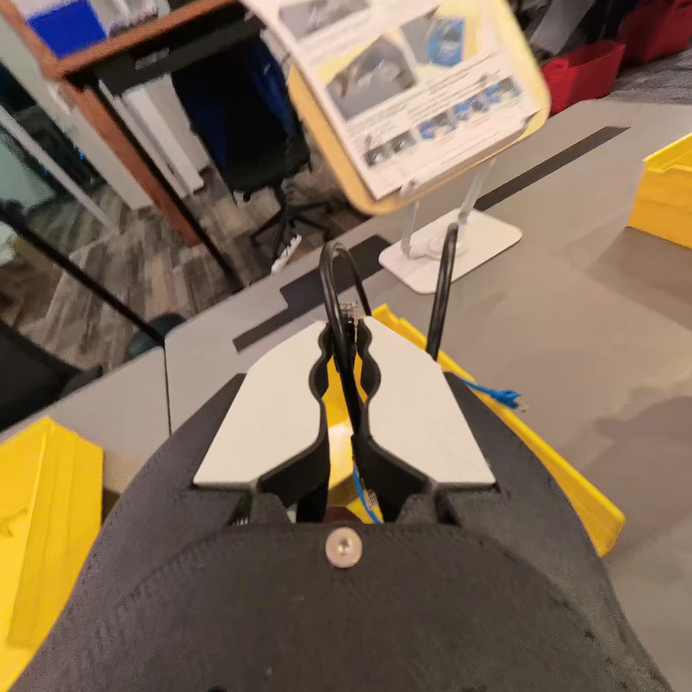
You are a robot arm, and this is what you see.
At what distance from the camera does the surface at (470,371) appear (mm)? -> Estimated at 394 mm.
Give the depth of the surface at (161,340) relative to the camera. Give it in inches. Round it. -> The camera is 66 in from the surface at (161,340).
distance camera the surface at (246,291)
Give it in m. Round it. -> Roughly 0.66 m.
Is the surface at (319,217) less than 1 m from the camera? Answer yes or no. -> No
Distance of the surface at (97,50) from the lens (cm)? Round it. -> Close to 99 cm.
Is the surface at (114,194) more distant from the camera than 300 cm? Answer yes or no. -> Yes
